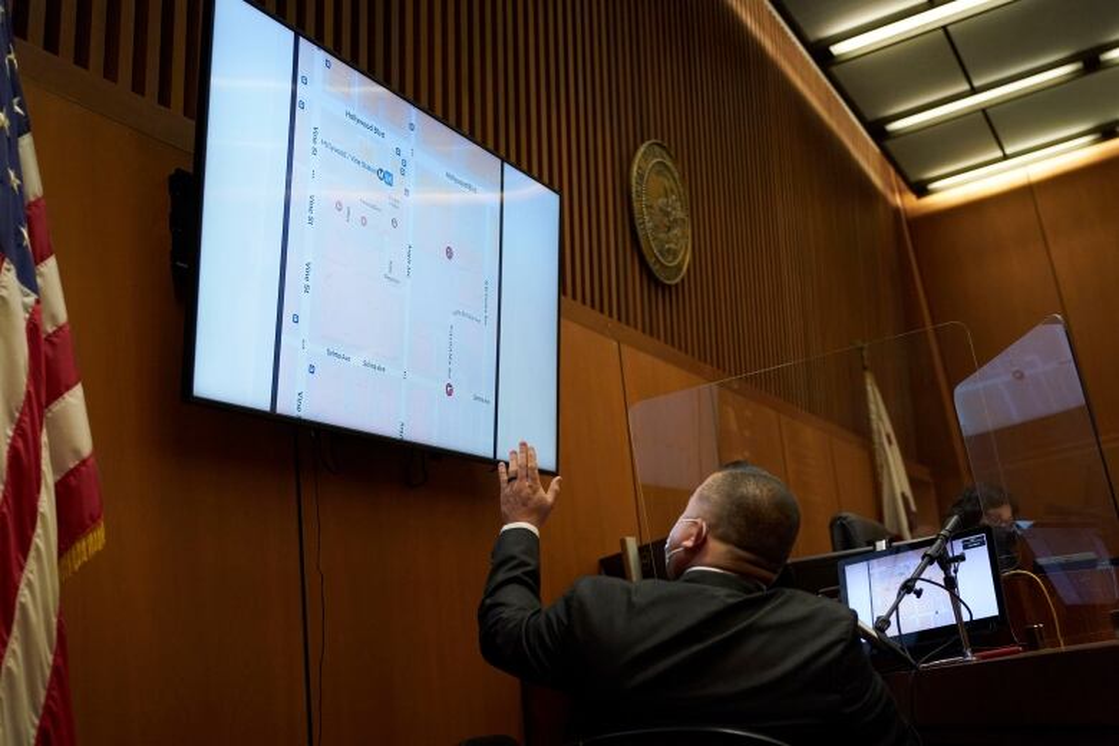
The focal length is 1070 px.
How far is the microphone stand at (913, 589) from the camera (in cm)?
278.1
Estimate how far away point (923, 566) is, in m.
2.77
